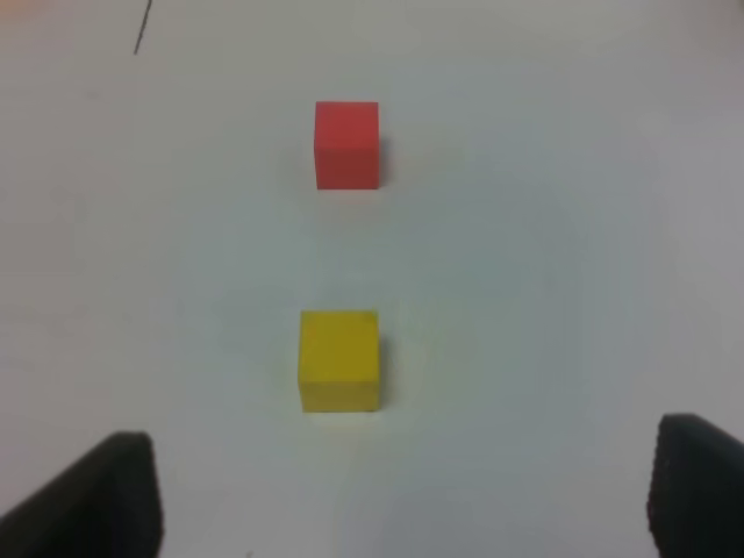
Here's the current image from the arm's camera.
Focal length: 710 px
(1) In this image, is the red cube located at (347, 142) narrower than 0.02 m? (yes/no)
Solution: No
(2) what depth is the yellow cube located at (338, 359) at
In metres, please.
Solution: 0.350 m
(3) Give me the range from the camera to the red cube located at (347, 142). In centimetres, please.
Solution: 43.2 cm
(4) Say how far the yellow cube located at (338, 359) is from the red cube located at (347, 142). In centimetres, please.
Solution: 14.8 cm
